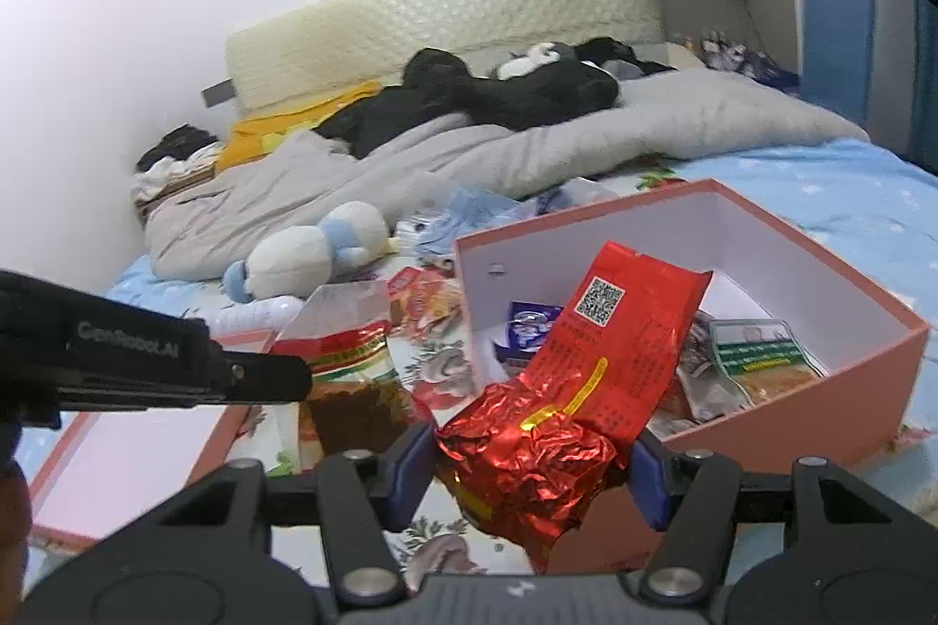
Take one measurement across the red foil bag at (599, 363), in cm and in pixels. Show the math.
Physical size ≈ 9.2 cm
Edges: (475, 520), (677, 267)
Size in pixels = √((677 - 475)² + (520 - 267)²) = 324 px
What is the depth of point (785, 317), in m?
0.476
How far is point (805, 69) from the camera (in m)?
1.621
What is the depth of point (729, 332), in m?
0.442
